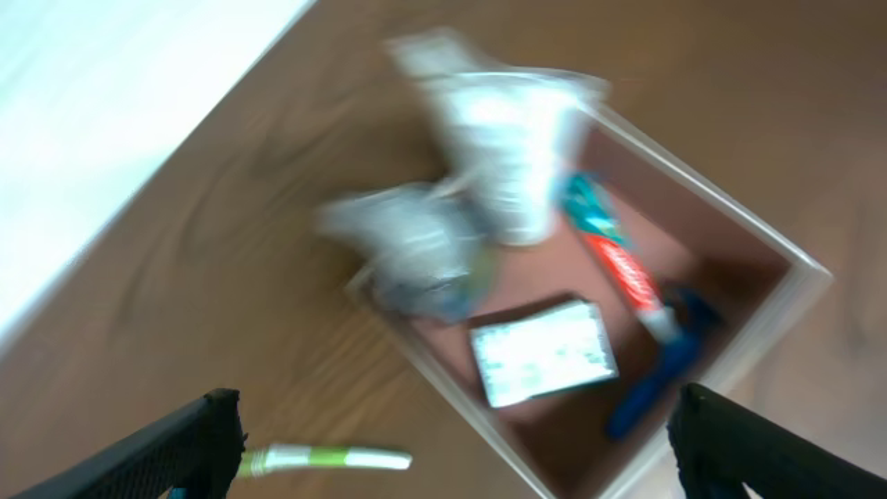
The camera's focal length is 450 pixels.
(1) Is the gripper's right side, from the camera's view, the side facing the toothpaste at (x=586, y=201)?
A: yes B: no
Solution: A
(2) Seen from the camera, to align the gripper with the toothpaste, should I move the gripper right or left?
A: left B: right
Solution: B
(3) Is the box at (x=707, y=247) closer to the image's left edge than to its right edge?
A: no B: yes
Solution: A
